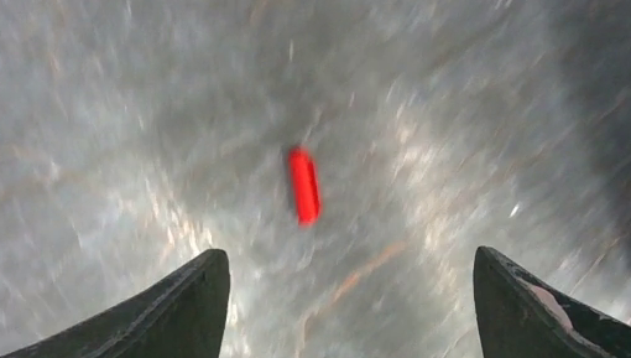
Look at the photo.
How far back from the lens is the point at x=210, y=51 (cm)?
Roughly 28.7 centimetres.
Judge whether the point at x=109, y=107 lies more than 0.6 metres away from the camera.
no
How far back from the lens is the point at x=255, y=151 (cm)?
Roughly 30.1 centimetres.
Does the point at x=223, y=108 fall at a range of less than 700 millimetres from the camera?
yes
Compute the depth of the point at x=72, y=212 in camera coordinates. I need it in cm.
It's roughly 28.9 centimetres from the lens.
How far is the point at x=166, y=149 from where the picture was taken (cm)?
Its depth is about 29.2 centimetres.
